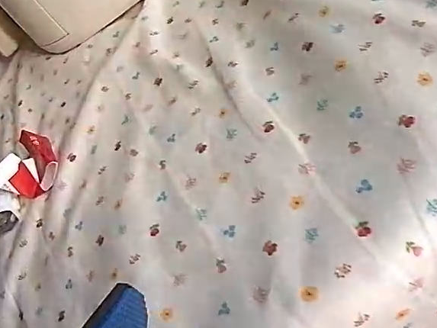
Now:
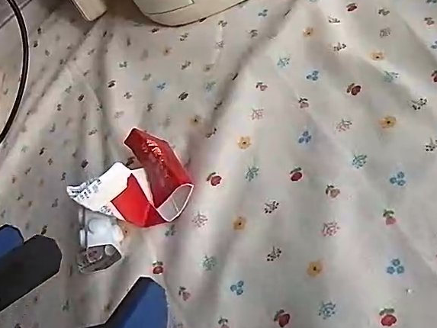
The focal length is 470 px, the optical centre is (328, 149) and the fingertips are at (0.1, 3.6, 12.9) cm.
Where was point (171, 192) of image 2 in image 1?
[45, 170]
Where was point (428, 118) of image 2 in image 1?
[197, 93]
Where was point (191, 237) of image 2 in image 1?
[56, 198]
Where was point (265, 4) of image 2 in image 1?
[118, 27]
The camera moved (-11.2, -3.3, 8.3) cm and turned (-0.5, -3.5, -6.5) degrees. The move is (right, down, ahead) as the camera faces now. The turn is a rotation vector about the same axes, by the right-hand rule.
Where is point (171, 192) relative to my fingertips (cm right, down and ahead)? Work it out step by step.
Match in image 1: (45, 170)
Lens distortion: too large to triangulate
Depth by eye ≈ 23.6 cm
Right of the camera ≈ -8.2 cm
Down from the camera ≈ 2.3 cm
From the fingertips = (right, down, depth) - fingertips = (-8.2, 2.3, 23.6) - (0.1, 3.6, 12.9) = (-8.3, -1.3, 10.7) cm
Between the fingers? no
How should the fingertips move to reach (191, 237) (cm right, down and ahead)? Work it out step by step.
Match in image 1: (56, 198)
Lens distortion: too large to triangulate
Depth by eye ≈ 23.1 cm
Right of the camera ≈ -7.0 cm
Down from the camera ≈ 4.5 cm
From the fingertips = (right, down, depth) - fingertips = (-7.0, 4.5, 23.1) - (0.1, 3.6, 12.9) = (-7.1, 0.9, 10.2) cm
Between the fingers? no
